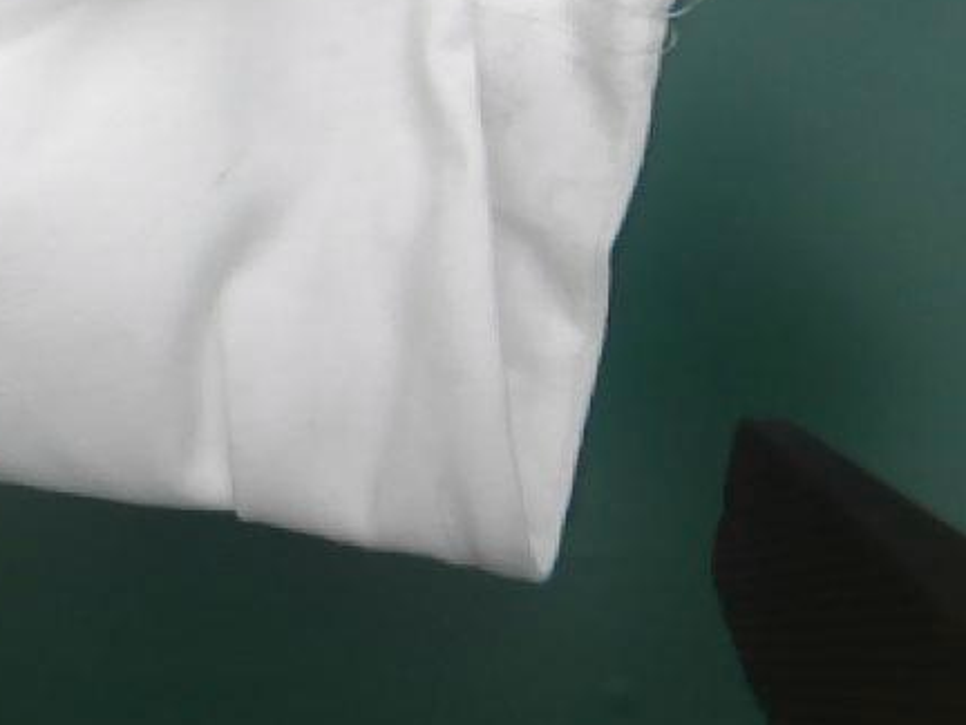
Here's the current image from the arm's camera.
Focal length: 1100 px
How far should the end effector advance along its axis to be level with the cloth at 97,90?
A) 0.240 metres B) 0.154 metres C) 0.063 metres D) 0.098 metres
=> D) 0.098 metres
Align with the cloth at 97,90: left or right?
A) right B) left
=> B) left
